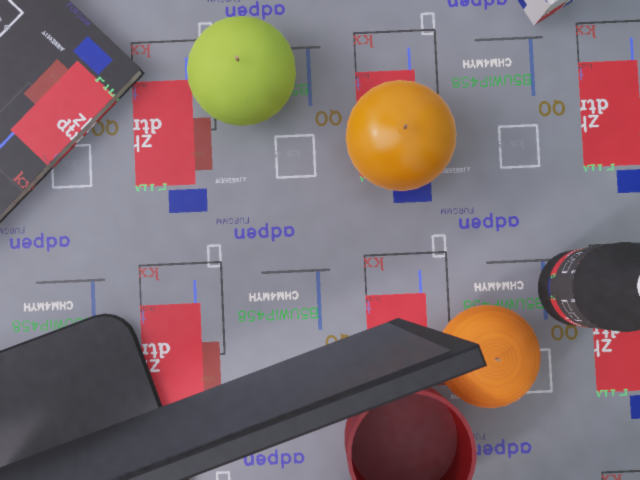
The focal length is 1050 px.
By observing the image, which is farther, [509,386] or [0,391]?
[0,391]

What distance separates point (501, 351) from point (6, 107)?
425 millimetres

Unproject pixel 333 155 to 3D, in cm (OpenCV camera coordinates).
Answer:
(1.1, -6.8, 84.2)

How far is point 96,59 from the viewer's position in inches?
32.54

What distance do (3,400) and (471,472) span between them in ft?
1.199

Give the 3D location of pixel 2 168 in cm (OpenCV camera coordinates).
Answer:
(-24.8, -5.6, 82.2)

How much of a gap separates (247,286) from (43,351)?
0.167 meters

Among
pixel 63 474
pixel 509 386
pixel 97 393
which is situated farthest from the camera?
pixel 97 393

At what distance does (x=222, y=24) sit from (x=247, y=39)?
0.026 metres

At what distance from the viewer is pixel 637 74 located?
846 millimetres

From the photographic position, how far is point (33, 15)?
828mm

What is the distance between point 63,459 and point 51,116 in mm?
350

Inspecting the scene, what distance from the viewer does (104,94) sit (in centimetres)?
82.5

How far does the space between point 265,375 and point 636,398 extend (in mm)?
351

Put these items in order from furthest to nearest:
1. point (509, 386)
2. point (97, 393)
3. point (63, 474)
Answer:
point (97, 393), point (509, 386), point (63, 474)

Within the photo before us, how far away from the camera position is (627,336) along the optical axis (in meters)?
0.835

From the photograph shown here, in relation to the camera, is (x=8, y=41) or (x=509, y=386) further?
(x=8, y=41)

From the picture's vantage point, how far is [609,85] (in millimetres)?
845

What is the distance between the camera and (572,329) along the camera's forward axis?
0.835 m

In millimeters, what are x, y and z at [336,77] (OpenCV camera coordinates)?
(13, -131, 846)

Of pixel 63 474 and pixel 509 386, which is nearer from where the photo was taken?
pixel 63 474

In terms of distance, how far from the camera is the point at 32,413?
82.2 cm

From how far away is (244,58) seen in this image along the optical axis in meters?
0.769
